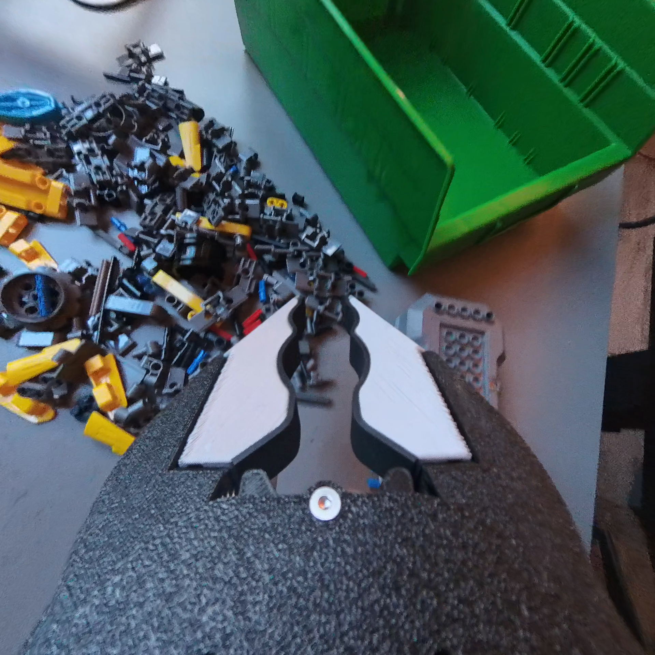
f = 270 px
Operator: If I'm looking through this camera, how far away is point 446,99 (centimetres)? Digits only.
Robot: 27.3
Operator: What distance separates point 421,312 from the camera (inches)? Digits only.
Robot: 6.4
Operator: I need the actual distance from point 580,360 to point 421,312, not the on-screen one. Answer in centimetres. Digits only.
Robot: 15.0
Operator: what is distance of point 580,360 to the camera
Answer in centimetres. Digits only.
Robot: 21.0
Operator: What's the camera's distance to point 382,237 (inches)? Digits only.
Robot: 7.6
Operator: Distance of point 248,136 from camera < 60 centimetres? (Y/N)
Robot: Y
